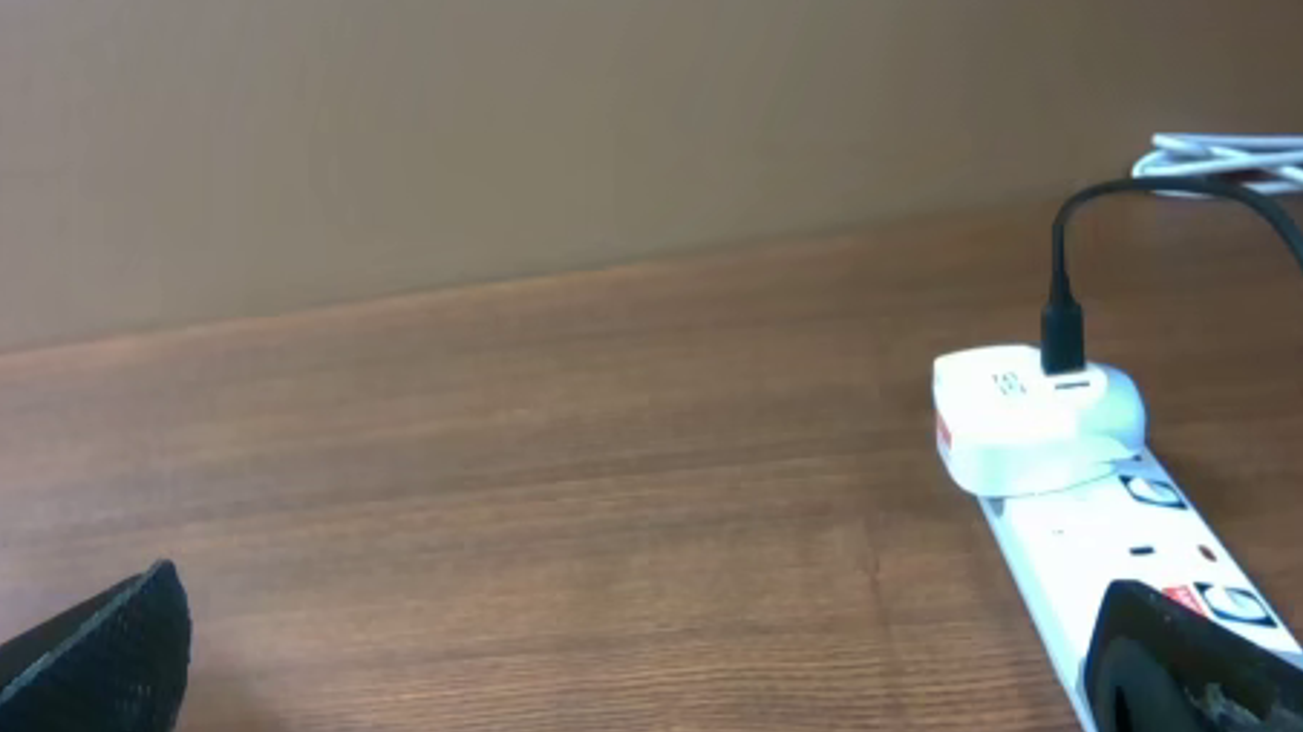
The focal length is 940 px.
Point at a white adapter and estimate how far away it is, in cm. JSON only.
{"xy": [1042, 436], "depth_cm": 32.0}
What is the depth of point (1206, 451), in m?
0.375
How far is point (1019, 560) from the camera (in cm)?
32.6
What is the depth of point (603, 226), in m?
0.627
